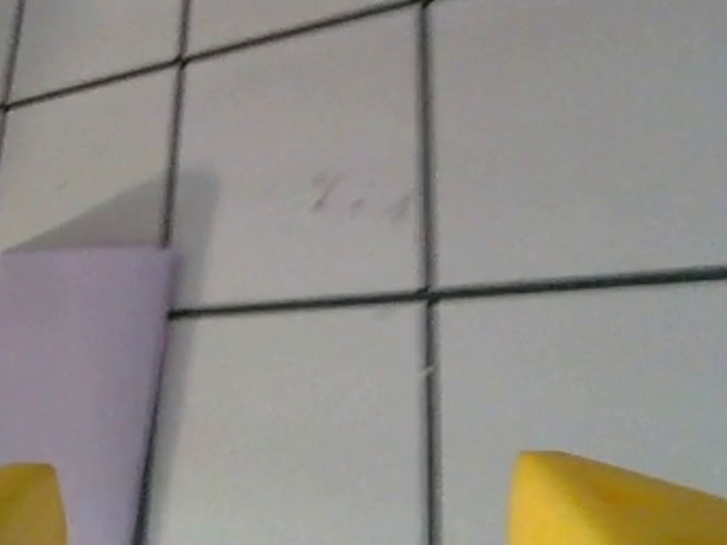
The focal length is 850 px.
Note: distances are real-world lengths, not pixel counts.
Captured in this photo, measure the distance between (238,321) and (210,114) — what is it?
8.0 centimetres

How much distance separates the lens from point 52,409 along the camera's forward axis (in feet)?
1.006

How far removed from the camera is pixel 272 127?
29.2cm

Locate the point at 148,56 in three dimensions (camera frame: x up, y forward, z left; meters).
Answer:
(0.087, 0.326, 0.086)

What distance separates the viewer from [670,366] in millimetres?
223

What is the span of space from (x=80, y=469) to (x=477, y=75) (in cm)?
19.0

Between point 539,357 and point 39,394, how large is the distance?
18.5 cm

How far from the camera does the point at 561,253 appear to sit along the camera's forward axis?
0.241m

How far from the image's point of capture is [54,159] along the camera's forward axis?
13.27 inches

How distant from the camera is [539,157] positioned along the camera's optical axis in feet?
0.817

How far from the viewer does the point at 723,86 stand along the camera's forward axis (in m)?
0.232

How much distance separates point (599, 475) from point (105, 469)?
0.775ft

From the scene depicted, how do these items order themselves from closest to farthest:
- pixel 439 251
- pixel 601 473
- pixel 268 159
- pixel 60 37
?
pixel 601 473 → pixel 439 251 → pixel 268 159 → pixel 60 37

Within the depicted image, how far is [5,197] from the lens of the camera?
345 mm

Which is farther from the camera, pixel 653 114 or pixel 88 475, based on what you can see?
pixel 88 475

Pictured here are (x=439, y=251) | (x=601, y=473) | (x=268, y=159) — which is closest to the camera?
(x=601, y=473)

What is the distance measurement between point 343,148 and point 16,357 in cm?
15.4

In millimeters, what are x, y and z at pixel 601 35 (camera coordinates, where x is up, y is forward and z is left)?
(69, 249, -69)

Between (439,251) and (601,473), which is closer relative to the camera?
(601,473)

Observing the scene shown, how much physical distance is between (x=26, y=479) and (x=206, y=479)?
0.640 feet

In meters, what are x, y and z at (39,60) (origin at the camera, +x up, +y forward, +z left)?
(0.094, 0.356, 0.144)

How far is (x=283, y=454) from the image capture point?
0.263m

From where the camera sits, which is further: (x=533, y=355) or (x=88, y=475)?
(x=88, y=475)
